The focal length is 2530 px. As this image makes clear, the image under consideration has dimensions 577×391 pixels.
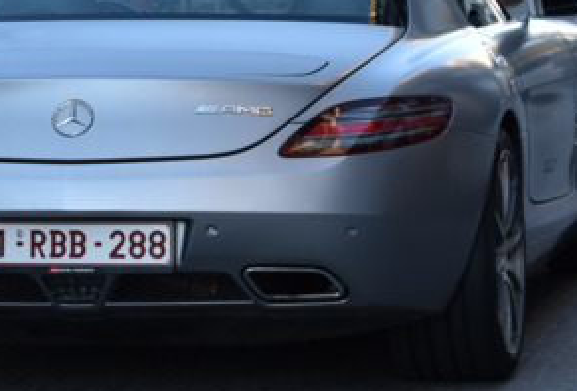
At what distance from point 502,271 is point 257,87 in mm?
908

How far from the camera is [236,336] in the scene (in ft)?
19.8

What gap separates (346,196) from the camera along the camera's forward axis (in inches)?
230

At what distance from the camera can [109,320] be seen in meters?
5.97

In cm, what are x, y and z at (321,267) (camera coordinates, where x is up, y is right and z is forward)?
(-17, 8, 586)

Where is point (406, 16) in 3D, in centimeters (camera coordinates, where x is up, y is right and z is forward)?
(47, 31, 661)

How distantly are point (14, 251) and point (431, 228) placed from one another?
98cm

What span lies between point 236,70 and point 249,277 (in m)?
0.50

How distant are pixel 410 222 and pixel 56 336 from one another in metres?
0.90

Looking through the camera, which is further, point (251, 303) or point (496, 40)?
point (496, 40)

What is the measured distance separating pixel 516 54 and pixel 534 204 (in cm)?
44

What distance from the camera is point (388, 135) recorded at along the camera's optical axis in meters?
5.95

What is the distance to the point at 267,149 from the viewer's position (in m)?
5.87

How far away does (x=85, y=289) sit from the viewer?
233 inches

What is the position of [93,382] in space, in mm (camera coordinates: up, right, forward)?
(-489, -509, 6661)

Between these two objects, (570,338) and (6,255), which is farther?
(570,338)

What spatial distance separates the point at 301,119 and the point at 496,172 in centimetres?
71

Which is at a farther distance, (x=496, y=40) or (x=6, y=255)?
(x=496, y=40)

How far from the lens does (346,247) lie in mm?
5855

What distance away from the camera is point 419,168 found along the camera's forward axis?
5966mm

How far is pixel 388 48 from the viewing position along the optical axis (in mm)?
6312
